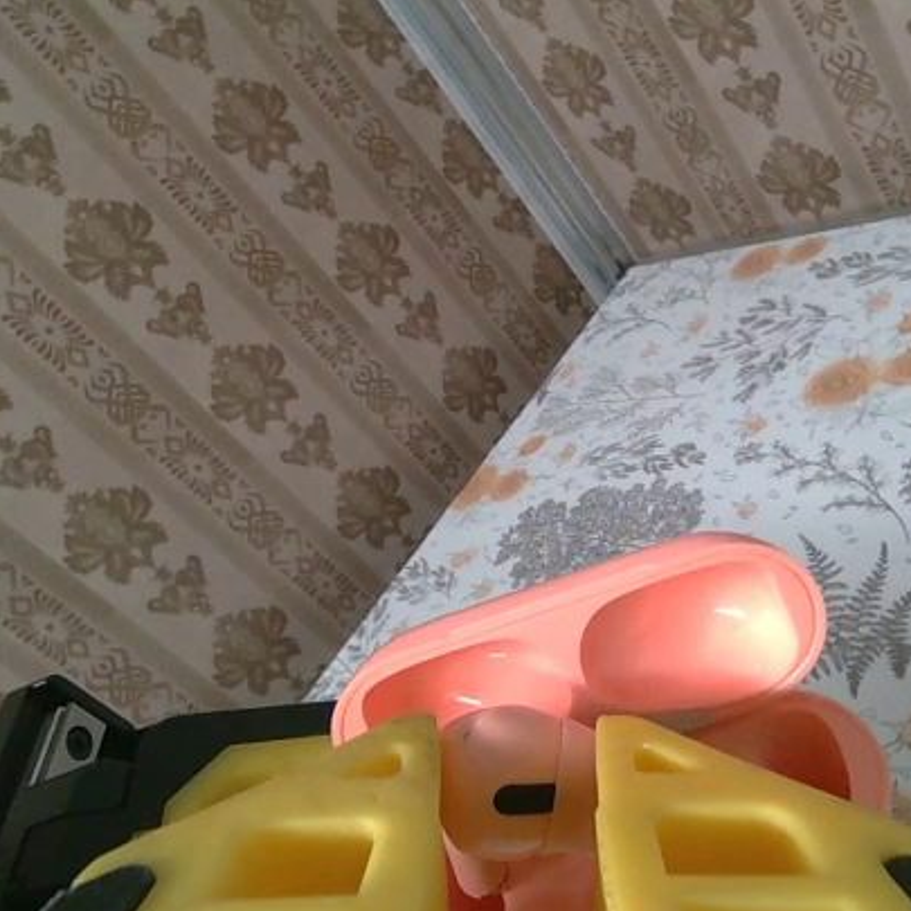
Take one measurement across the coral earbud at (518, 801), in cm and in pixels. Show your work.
Physical size: about 1.5 cm
Endpoints: (518, 707), (518, 858)
Size in pixels = 858 - 707 = 151 px
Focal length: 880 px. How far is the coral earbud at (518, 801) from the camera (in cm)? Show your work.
Depth = focal length * physical size / size in pixels = 880 * 1.5 / 151 = 8.7 cm
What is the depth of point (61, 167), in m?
0.576
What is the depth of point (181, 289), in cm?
62.2
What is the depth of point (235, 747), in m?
0.129
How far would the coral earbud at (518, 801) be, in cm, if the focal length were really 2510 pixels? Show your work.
Depth = focal length * physical size / size in pixels = 2510 * 1.5 / 151 = 24.9 cm
